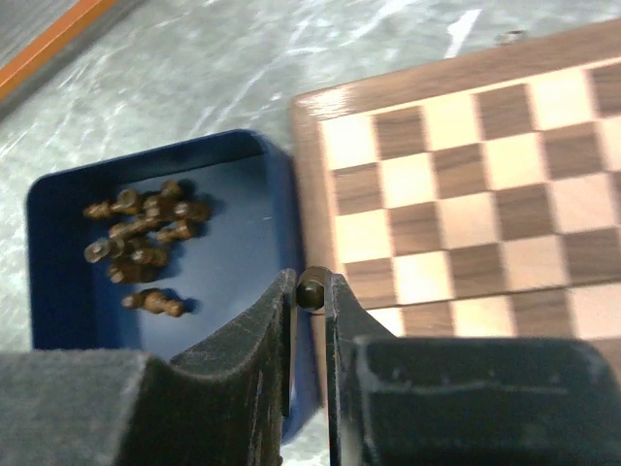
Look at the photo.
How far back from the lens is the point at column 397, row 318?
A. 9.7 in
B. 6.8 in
A
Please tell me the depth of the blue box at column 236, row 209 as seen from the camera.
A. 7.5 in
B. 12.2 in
B
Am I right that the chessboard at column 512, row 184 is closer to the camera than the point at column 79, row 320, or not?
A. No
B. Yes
B
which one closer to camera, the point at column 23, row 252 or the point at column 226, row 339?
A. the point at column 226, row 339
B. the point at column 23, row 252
A
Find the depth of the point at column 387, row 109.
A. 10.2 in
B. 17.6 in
A
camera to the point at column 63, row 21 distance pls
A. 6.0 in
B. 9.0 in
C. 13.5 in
C
